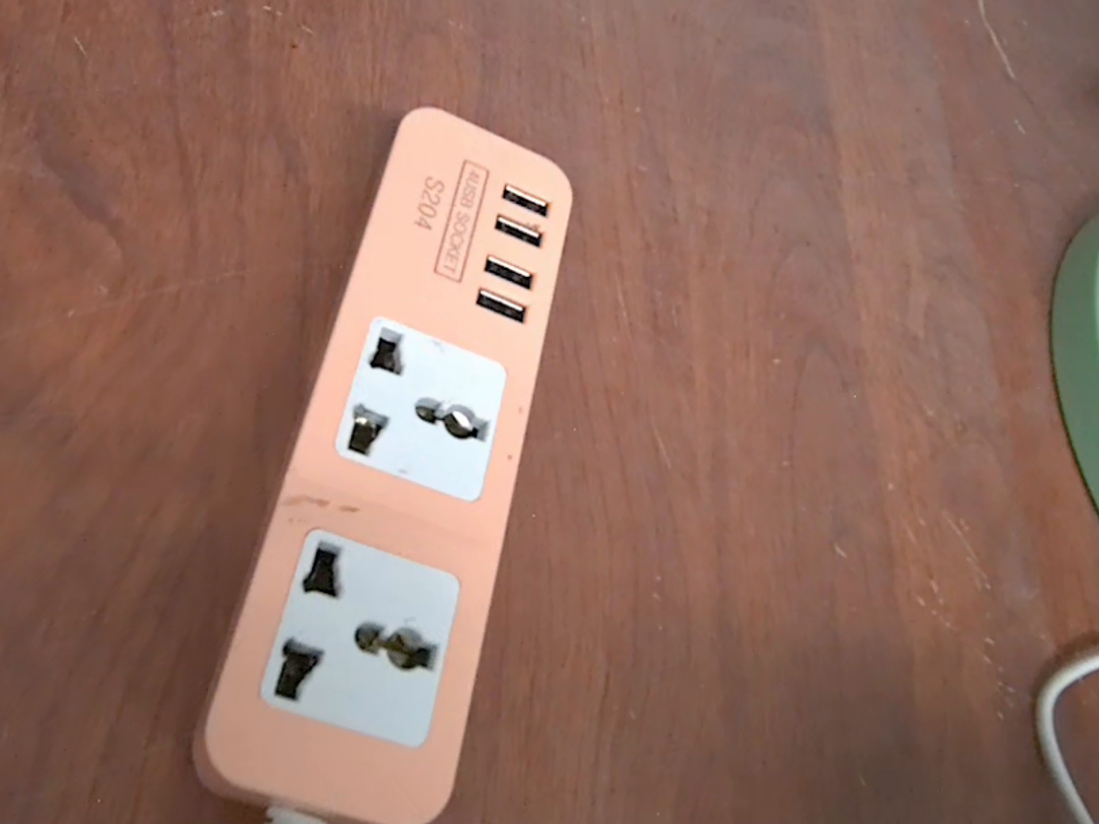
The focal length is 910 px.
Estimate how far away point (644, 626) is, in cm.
23.2
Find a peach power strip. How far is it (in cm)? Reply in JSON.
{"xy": [346, 684], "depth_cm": 17.5}
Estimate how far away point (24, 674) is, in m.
0.18
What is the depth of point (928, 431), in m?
0.29
